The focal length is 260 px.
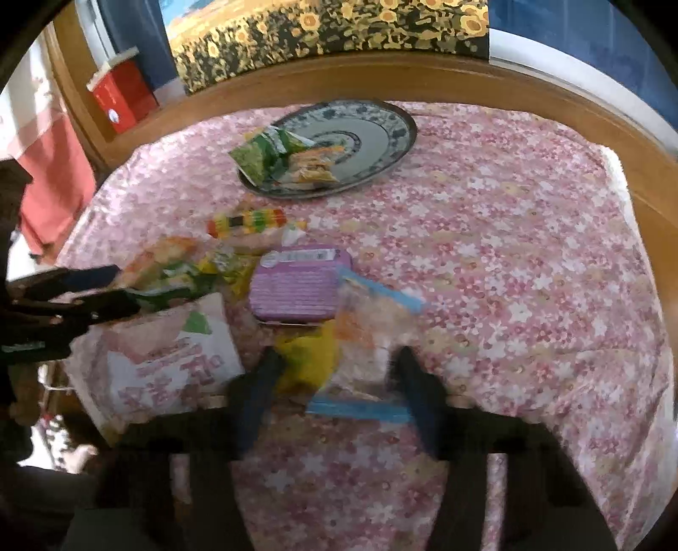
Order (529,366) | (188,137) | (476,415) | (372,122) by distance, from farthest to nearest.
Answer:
(188,137)
(372,122)
(529,366)
(476,415)

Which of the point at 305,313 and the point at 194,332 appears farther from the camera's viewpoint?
the point at 305,313

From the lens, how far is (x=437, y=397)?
8.0cm

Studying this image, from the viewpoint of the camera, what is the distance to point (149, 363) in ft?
0.297

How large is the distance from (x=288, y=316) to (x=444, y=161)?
18.2 centimetres

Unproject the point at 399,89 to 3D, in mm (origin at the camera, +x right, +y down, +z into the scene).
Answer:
(66, -217, 227)

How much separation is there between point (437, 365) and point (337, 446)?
5.9 centimetres

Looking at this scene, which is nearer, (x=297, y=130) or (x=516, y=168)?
(x=516, y=168)

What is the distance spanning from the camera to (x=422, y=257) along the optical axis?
14.8 cm

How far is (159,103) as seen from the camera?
43.4 centimetres

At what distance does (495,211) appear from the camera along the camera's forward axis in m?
0.159

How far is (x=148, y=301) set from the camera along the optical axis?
119mm

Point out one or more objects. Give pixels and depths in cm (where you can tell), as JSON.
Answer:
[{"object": "red box", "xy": [123, 96]}, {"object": "purple packet", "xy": [298, 281], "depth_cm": 13.9}, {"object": "white pouch", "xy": [169, 360], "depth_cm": 9.4}]

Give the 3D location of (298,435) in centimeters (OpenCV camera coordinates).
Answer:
(-1.9, 6.7, 10.0)

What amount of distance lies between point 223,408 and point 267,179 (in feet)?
0.612

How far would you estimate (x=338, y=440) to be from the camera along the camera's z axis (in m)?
0.098

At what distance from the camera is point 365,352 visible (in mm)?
110

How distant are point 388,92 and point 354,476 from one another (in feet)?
1.099
